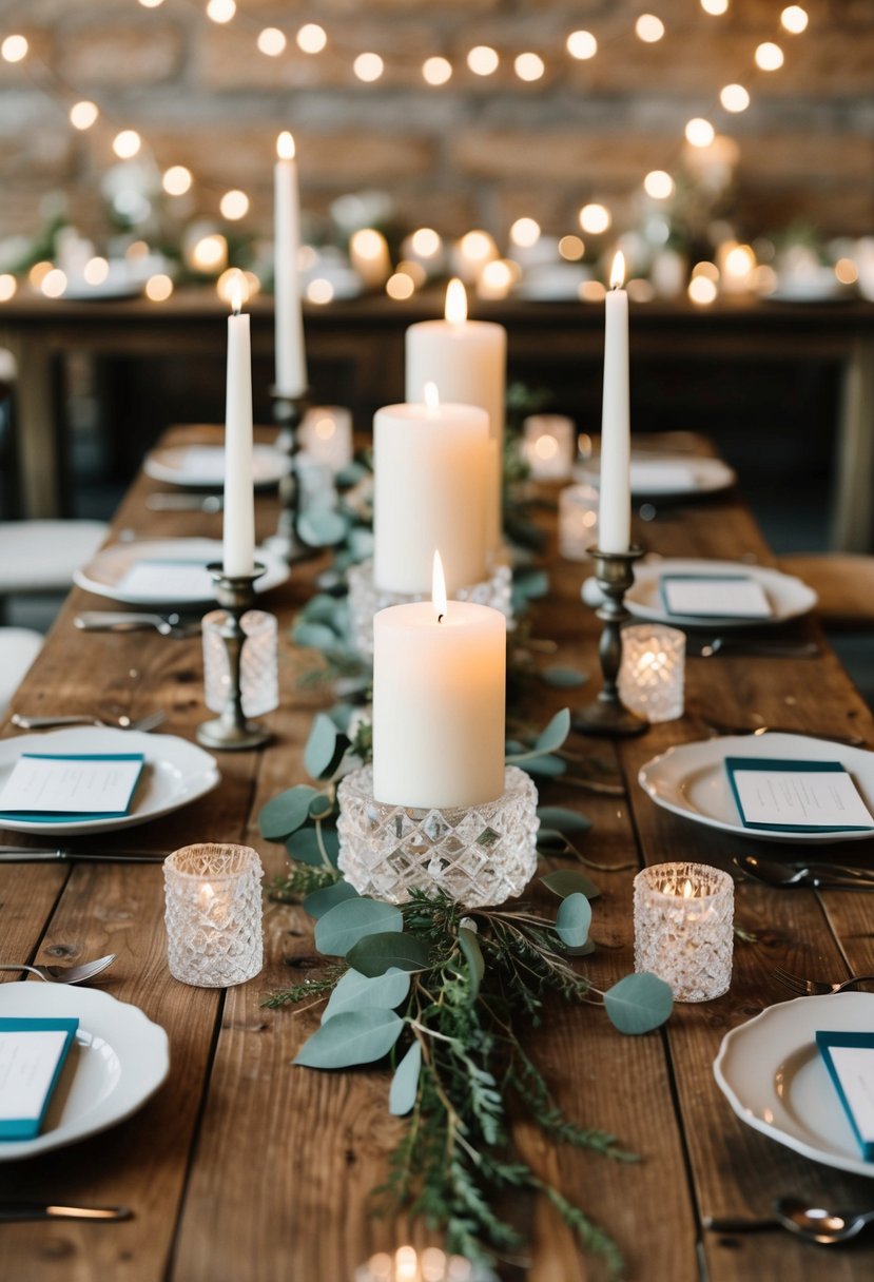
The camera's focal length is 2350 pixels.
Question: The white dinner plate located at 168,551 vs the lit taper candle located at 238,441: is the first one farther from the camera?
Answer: yes

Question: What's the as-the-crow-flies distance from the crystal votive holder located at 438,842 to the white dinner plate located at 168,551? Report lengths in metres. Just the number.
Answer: 1.00

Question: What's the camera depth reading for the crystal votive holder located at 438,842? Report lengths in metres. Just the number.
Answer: 1.72

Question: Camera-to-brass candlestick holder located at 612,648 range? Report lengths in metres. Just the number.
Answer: 2.10

